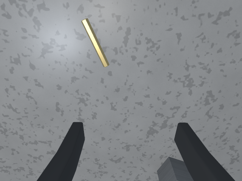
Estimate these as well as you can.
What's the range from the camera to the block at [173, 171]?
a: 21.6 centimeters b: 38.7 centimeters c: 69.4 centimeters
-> a
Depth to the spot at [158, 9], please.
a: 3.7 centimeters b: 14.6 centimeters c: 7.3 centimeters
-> b
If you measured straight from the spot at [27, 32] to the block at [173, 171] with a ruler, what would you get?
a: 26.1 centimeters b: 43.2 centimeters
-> a
